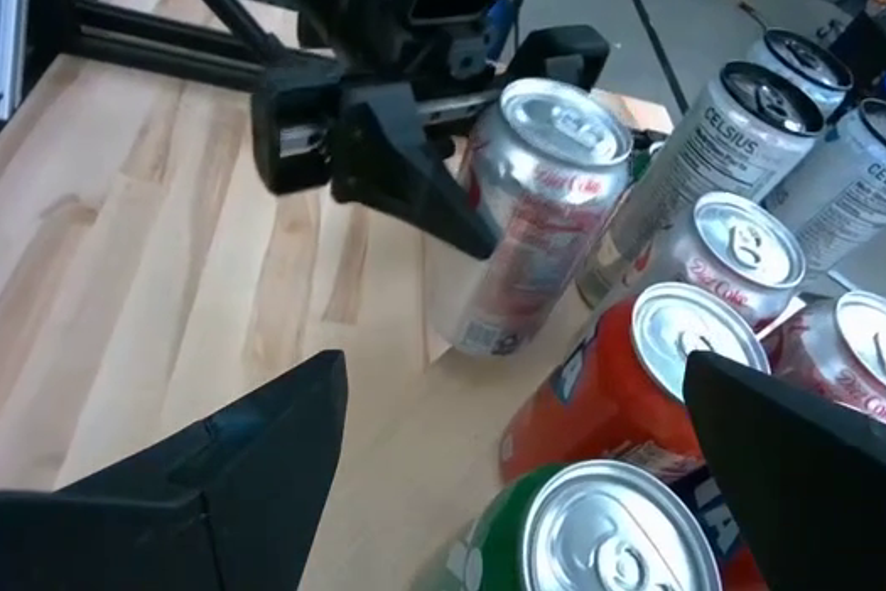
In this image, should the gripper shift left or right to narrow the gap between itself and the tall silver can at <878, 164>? right
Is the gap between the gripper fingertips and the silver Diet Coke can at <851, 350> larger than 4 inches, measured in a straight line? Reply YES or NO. YES
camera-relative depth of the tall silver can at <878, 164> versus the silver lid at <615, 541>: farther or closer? farther
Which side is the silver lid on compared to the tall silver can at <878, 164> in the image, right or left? left
